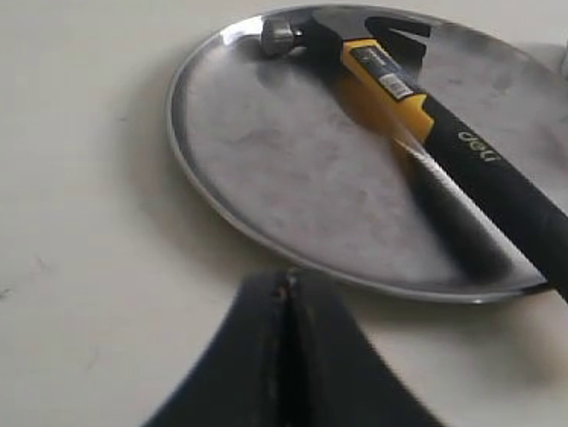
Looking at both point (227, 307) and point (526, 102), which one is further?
point (526, 102)

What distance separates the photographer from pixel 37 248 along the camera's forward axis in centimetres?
34.3

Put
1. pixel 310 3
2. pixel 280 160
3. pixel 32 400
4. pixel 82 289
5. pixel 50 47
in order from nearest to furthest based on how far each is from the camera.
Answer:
pixel 32 400 < pixel 82 289 < pixel 280 160 < pixel 50 47 < pixel 310 3

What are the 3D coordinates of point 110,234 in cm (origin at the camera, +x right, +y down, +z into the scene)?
(-8.1, 1.0, 35.3)

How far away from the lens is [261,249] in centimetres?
35.7

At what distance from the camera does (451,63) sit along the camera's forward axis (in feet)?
1.61

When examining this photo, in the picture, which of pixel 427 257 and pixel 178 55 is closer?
pixel 427 257

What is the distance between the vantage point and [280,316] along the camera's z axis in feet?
0.33

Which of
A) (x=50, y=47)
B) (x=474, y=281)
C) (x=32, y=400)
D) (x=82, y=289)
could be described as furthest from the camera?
(x=50, y=47)

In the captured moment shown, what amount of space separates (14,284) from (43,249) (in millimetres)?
22

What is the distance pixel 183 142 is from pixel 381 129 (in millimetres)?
120

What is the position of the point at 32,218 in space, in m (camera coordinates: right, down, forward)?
(-0.118, 0.002, 0.355)

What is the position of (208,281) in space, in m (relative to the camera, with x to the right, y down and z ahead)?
(-0.034, 0.030, 0.340)

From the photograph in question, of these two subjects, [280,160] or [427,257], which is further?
[280,160]

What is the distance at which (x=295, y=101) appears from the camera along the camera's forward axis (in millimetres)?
445

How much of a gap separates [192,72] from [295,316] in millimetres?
354

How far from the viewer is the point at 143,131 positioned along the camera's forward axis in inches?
16.17

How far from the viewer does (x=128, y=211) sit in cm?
36.6

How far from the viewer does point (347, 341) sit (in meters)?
0.10

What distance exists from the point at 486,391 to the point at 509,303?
0.05m

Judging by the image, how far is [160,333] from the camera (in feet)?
1.04

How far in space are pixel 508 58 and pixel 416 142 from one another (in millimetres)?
110

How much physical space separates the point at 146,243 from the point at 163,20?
209mm
